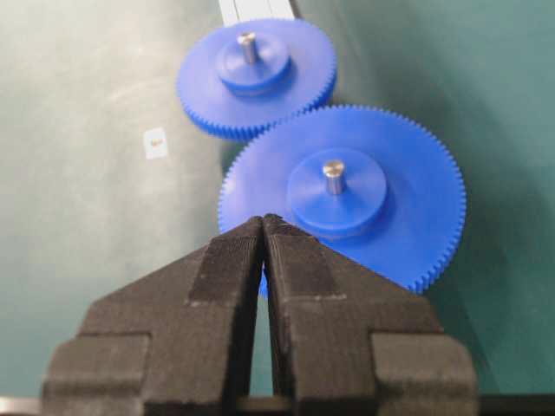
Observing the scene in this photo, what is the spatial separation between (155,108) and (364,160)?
0.710 ft

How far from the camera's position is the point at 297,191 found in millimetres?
331

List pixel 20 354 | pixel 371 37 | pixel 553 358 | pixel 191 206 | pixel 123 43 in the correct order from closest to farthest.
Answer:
pixel 553 358
pixel 20 354
pixel 191 206
pixel 371 37
pixel 123 43

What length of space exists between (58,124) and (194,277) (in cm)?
42.9

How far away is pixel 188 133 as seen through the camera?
45.5 cm

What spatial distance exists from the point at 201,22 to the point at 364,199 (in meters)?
0.295

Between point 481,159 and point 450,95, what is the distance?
64 millimetres

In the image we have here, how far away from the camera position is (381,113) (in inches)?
14.22

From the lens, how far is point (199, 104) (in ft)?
1.308

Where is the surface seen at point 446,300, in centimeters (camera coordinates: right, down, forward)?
(10.5, 5.1, 34.4)

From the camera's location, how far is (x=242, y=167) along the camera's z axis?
0.355m

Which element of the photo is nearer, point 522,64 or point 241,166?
point 241,166

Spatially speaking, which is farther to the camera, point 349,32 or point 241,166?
point 349,32

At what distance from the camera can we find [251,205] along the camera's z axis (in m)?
0.340

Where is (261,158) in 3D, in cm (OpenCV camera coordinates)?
(-0.8, -3.7, 35.7)

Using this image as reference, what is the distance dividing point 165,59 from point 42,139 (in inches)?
5.04

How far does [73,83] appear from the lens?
511 mm

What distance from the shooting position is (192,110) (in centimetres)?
39.7

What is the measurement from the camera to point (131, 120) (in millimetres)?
473

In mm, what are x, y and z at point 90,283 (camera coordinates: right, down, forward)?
(-127, 47, 392)

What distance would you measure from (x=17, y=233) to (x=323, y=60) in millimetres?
262

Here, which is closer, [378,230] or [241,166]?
[378,230]

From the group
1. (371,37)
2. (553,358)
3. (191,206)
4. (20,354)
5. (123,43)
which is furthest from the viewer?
(123,43)
